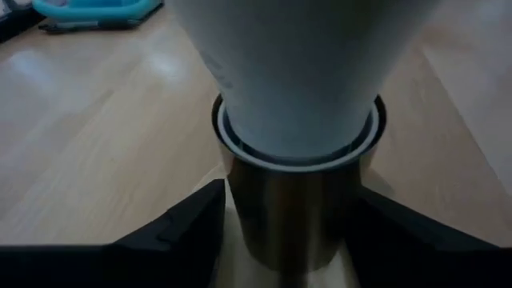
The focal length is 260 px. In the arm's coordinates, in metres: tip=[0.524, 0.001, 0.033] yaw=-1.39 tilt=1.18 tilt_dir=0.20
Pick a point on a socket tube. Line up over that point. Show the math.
Socket tube: at (289, 216)
Spot straight below the gripper: (282, 224)
Error right in the image ≈ 0.001 m
Error up in the image ≈ -0.025 m (measured in the arm's xy plane; from this camera angle, the point appears above the landing spot)
Image right, in the arm's axes = (cos(yaw), sin(yaw)) = (cos(-1.39), sin(-1.39)) = (0.180, -0.984)
Image up, in the arm's axes = (-sin(yaw), cos(yaw)) = (0.984, 0.180)
Move = error right · image right + error up · image up = 0.001 · (0.180, -0.984) + (-0.025) · (0.984, 0.180) = (-0.024, -0.005) m
Goal = tip + move = (0.524, 0.001) + (-0.024, -0.005) = (0.500, -0.004) m
Length of the move = √((-0.024)² + (-0.005)²) = 0.025 m
Lined up to begin with (within 0.02 m)? 0.025 ≥ 0.02, so no
